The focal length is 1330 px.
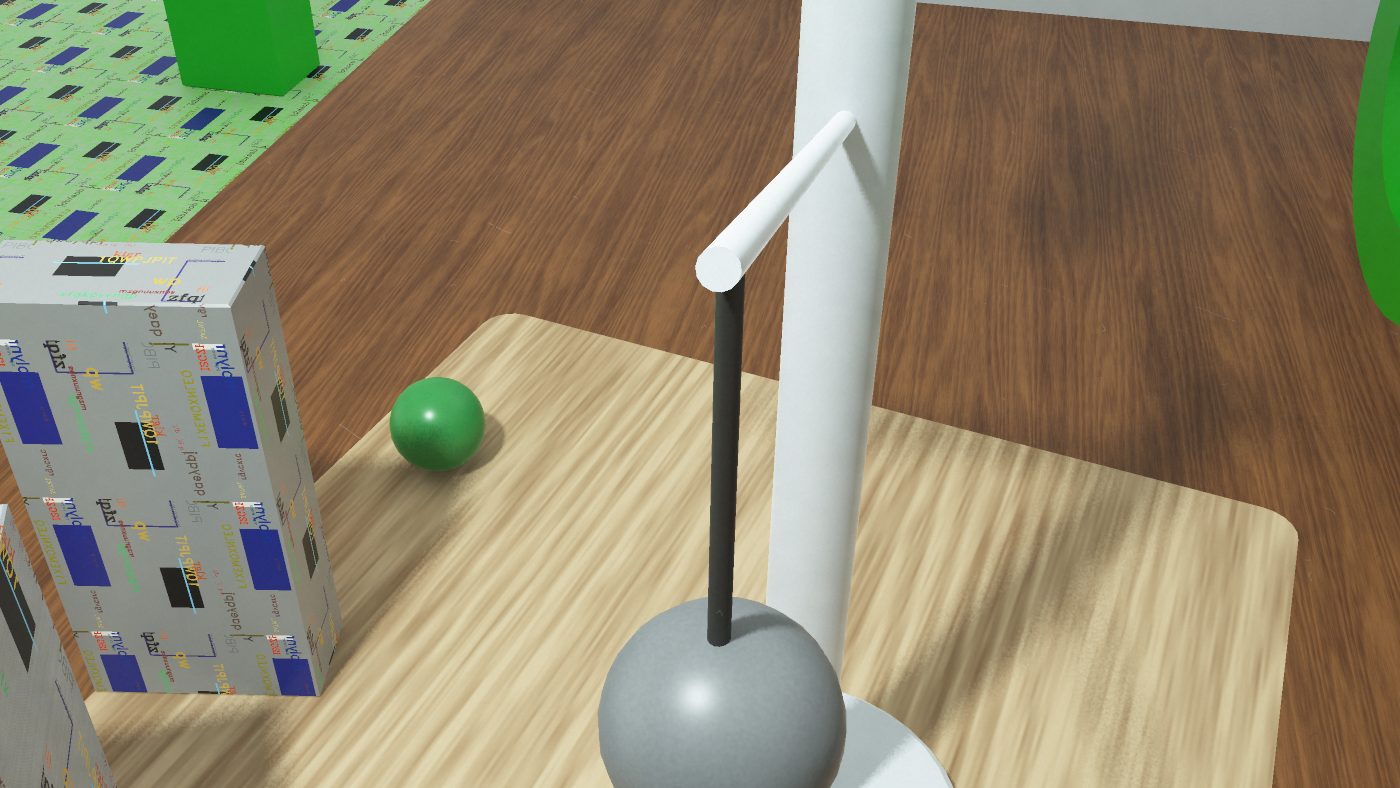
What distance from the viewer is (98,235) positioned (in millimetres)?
2080

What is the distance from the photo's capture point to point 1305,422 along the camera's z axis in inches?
26.64

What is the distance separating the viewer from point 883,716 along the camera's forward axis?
500mm

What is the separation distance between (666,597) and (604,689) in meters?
0.379

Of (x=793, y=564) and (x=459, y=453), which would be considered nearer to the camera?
(x=793, y=564)

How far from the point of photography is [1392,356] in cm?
72.6

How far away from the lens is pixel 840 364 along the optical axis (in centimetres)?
33.8

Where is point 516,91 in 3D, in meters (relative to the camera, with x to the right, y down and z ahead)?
(-0.138, -0.228, 0.998)

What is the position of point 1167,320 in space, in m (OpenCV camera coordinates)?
(0.265, -0.042, 0.753)

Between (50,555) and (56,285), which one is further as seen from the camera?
(50,555)

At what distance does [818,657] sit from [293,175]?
0.771 m

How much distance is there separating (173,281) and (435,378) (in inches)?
8.03

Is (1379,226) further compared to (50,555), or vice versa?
(50,555)

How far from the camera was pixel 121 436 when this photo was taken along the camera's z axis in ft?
1.462

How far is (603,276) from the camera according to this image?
2.569ft

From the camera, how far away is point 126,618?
1.631 ft

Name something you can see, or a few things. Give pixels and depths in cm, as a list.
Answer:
- ball [722,704]: 17.9 cm

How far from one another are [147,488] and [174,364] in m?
0.057
